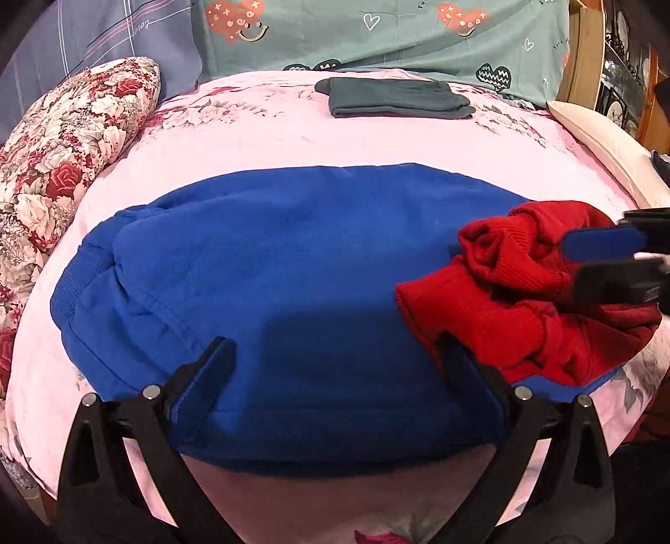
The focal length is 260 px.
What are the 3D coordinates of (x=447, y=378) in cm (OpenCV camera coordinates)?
(5.3, 5.3, 10.5)

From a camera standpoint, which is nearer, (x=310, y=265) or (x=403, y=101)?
(x=310, y=265)

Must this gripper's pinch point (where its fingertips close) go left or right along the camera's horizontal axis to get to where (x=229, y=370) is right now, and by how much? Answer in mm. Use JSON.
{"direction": "left", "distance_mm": 48}

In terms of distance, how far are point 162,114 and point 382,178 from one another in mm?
554

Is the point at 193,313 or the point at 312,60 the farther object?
the point at 312,60

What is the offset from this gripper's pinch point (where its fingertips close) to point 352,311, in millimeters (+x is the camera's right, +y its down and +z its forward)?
(10, -11, 1)

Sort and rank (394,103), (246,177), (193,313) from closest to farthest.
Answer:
(193,313), (246,177), (394,103)

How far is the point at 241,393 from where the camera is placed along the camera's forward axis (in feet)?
0.338

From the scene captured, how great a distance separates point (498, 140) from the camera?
0.329m

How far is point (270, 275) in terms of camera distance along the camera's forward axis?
141 millimetres

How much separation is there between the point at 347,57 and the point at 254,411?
70.8 cm

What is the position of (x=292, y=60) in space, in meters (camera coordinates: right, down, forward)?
(-0.106, -0.526, 0.496)

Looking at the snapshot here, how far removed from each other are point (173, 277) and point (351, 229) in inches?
4.32

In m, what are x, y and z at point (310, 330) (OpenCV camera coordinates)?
(-0.012, 0.032, 0.126)

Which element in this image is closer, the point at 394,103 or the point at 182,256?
the point at 182,256

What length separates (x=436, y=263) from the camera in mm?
146

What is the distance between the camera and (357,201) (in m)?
0.168

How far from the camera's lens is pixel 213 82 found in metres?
0.452

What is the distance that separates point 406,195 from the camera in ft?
0.579

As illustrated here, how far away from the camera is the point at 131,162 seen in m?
0.287

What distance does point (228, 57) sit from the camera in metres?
0.464

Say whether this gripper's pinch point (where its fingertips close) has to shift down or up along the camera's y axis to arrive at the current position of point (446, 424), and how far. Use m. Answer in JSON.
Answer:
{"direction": "down", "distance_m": 0.037}

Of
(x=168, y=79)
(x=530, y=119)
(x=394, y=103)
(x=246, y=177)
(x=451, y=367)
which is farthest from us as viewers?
(x=530, y=119)

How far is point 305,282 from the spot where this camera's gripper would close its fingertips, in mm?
32

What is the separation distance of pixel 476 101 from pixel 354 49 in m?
0.332

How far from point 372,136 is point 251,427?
1.053 feet

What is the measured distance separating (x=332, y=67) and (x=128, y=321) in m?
0.657
